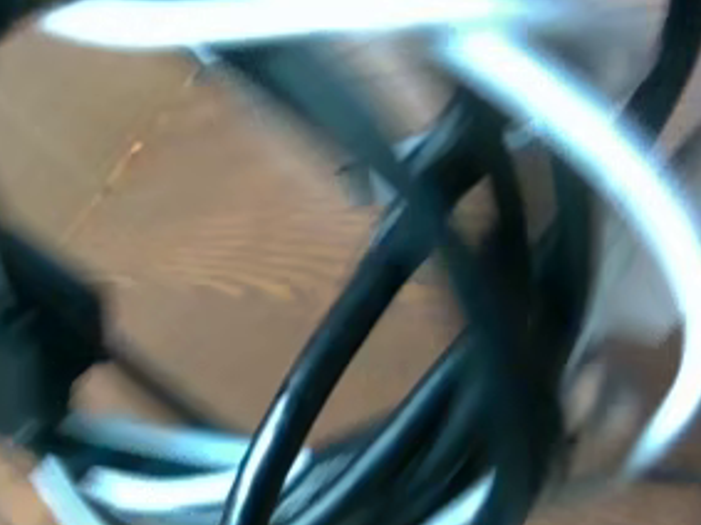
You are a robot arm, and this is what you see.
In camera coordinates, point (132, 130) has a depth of 101.3 cm.
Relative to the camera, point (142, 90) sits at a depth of 102.1 cm.
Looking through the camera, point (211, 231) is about 69.6 cm away.
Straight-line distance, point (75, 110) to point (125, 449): 92.2 cm.
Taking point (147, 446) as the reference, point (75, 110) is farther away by 84.1 cm.
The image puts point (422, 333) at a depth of 43.5 cm.
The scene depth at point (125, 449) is 12.2 cm.
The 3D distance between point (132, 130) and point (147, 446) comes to 94.5 cm.
